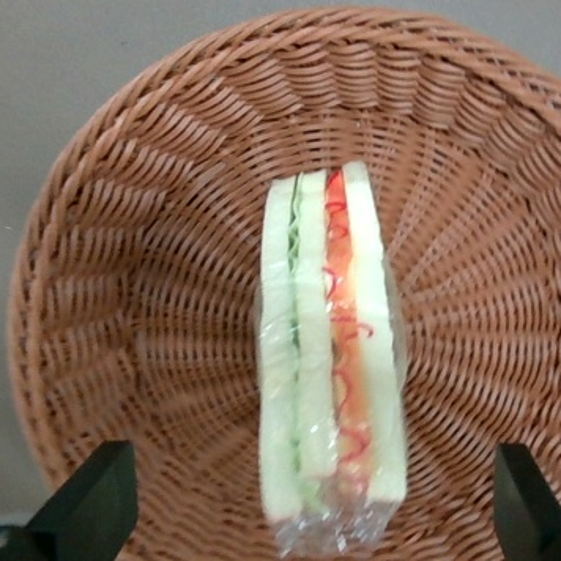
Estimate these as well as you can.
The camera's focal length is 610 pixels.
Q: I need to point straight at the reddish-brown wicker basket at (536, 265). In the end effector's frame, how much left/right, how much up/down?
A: The gripper should go 9.9 centimeters to the right and 2.4 centimeters up.
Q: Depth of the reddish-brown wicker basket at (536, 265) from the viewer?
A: Its depth is about 30.7 centimeters.
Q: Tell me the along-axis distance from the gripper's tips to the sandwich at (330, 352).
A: The sandwich at (330, 352) is 6.1 centimeters ahead.
